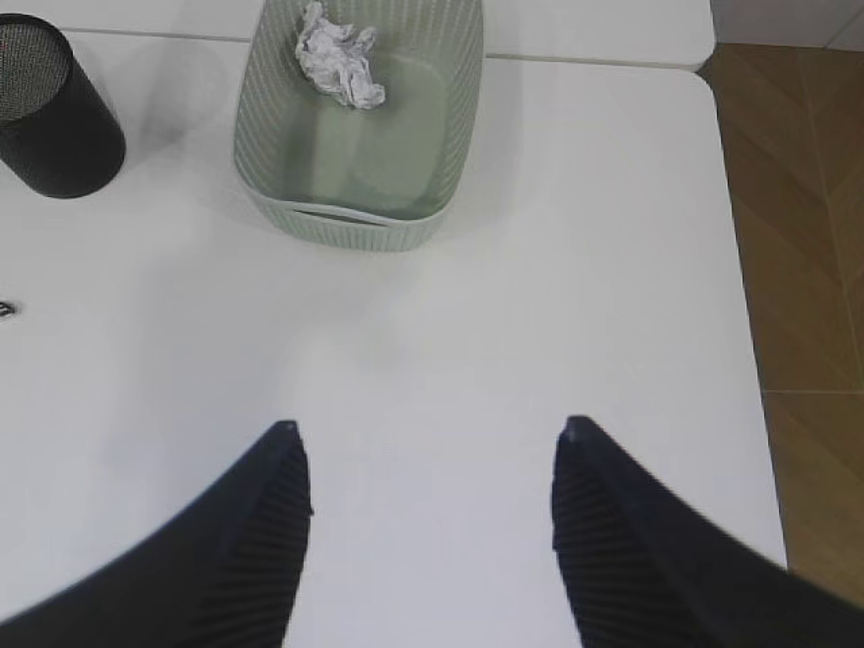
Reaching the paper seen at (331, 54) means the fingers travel six centimetres left, three centimetres up and forty-two centimetres forward.
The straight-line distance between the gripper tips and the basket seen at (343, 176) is forty-two centimetres.
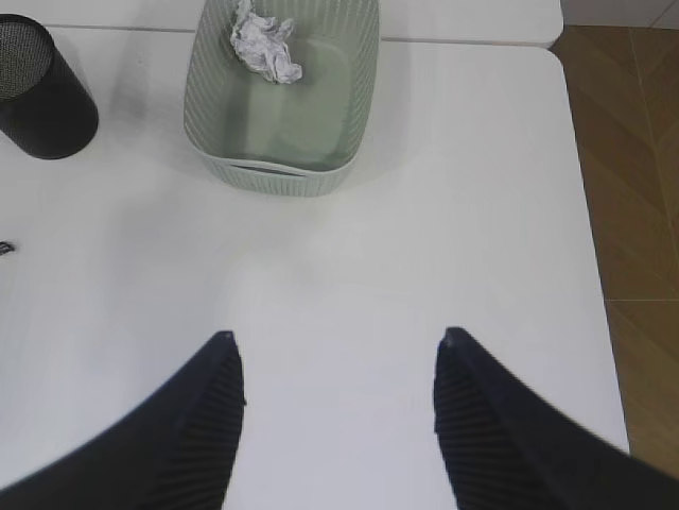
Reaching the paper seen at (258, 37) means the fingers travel six centimetres left, four centimetres up and forty-two centimetres forward.
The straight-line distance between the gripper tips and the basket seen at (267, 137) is forty-two centimetres.
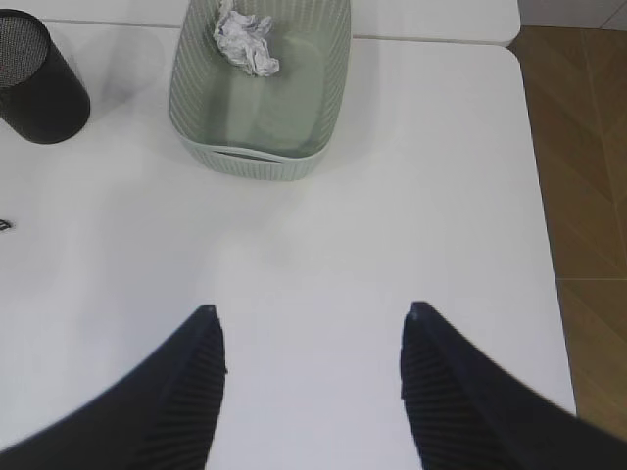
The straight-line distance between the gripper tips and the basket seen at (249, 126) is forty-two centimetres.
